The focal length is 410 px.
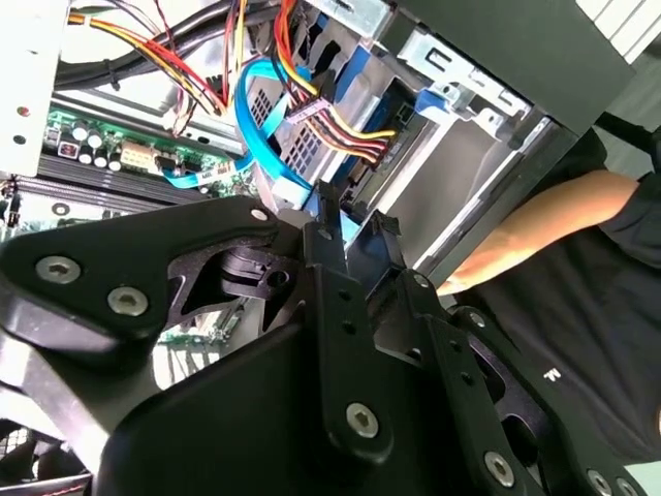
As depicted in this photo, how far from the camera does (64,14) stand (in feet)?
0.366

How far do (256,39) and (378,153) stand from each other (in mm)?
142

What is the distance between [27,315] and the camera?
61mm

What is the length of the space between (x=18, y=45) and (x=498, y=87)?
0.172m

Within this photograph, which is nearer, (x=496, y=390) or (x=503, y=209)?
(x=496, y=390)

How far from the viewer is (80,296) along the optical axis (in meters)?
0.063

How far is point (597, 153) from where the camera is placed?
85.1 centimetres

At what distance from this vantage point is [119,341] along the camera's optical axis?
0.062 m

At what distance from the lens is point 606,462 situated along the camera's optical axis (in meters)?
0.084

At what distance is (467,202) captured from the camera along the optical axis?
229mm

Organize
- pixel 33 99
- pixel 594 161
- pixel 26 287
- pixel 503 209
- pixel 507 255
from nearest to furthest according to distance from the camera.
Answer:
1. pixel 26 287
2. pixel 33 99
3. pixel 503 209
4. pixel 507 255
5. pixel 594 161

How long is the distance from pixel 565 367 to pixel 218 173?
693 millimetres

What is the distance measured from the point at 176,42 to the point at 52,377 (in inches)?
8.16

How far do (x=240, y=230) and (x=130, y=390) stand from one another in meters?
0.043

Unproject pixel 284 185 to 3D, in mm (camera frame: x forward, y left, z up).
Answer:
(150, 16, 22)

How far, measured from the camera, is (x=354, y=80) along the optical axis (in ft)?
0.661

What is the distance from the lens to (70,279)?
2.56 inches

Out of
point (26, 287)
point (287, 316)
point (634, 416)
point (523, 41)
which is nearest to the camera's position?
point (26, 287)

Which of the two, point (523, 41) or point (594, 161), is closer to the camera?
point (523, 41)

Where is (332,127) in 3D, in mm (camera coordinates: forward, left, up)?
(174, -1, 50)

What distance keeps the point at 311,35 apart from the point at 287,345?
0.219 metres

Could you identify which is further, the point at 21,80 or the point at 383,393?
the point at 21,80

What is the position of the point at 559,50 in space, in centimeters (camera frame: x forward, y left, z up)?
(16.7, -9.5, 8.1)
